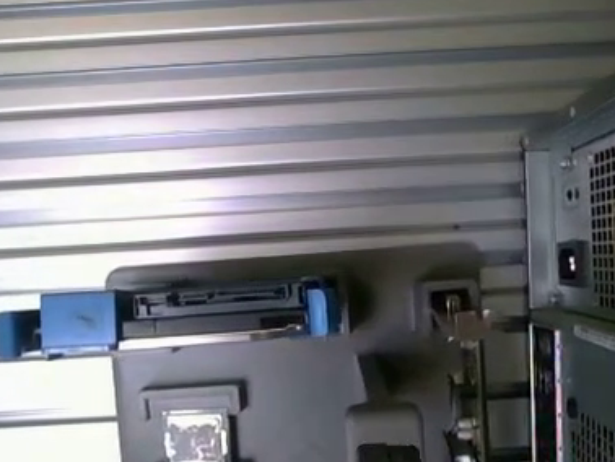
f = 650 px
Find the depth of the metal bracket at column 471, row 383. Give it in cm. Roughly is fine.
about 30cm

I want to know how far the silver hard drive at column 230, row 309 is from the camera. Give it in cm. Roughly is fine.
about 23cm

If I'm looking through this camera, how far away is pixel column 510, row 39, in cm? Roughly is fine.
about 38cm

How far does the camera sit from pixel column 100, row 209, in cm? Roughly is fine.
about 39cm

For the log: distance between the metal bracket at column 471, row 383 and pixel column 510, row 39, in cm? Roughly is fine.
about 20cm

Guess how far pixel column 415, row 95 is from the lens. Give it in cm. Roughly is fine.
about 38cm

Compute the depth of pixel column 456, row 296 in camera coordinates. Give it in cm. Roughly is fine.
about 33cm

the depth at pixel column 31, row 235, in cm? Roughly is fine.
about 39cm

